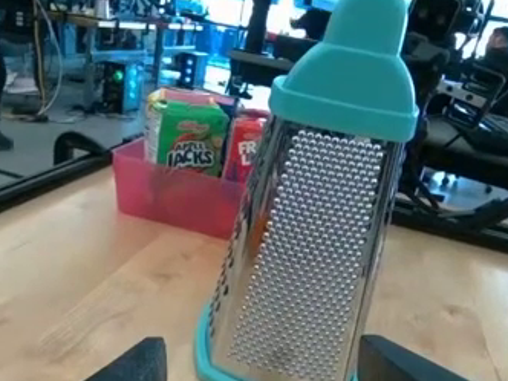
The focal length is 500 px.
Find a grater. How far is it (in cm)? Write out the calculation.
Pixel: (282, 320)
Edges: (248, 179), (390, 210)
Apparent span = √((390 − 248)² + (210 − 179)²) = 145 px
Real span ≈ 8.4 cm
Distance from the camera = focal length × real span / apparent span = 500 × 8.4 / 145 = 29.0 cm
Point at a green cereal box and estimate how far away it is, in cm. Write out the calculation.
Pixel: (187, 124)
Edges: (145, 127), (222, 139)
Apparent span = √((222 − 145)² + (139 − 127)²) = 78 px
Real span ≈ 8.6 cm
Distance from the camera = focal length × real span / apparent span = 500 × 8.6 / 78 = 55.1 cm
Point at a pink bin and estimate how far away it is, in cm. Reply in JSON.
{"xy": [184, 199], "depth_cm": 54.3}
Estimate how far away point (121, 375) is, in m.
0.084
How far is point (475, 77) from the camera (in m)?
0.489
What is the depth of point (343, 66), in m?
0.247
